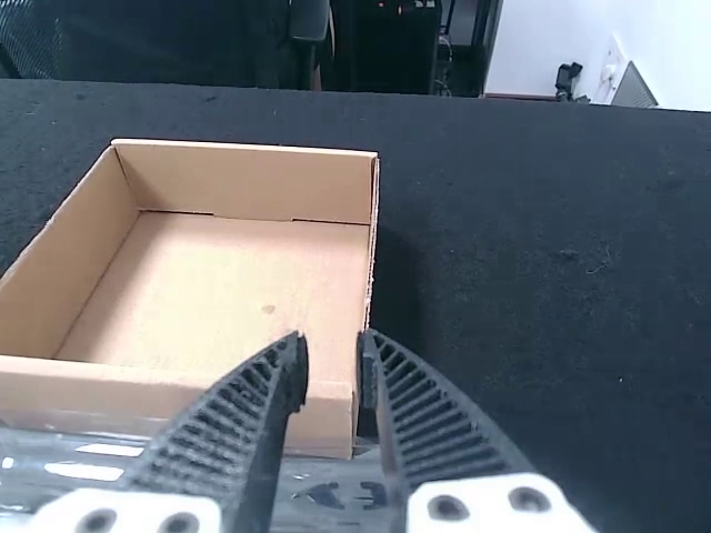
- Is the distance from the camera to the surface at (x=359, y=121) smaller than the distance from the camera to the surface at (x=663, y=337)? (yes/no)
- no
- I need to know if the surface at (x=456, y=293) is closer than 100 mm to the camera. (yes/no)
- no
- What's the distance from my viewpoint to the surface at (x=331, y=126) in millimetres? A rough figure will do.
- 388 mm
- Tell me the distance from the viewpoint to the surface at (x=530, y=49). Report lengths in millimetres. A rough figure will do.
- 1567 mm
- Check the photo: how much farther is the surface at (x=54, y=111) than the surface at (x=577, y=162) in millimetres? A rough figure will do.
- 60 mm
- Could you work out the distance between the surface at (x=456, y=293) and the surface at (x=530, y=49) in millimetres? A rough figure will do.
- 1544 mm
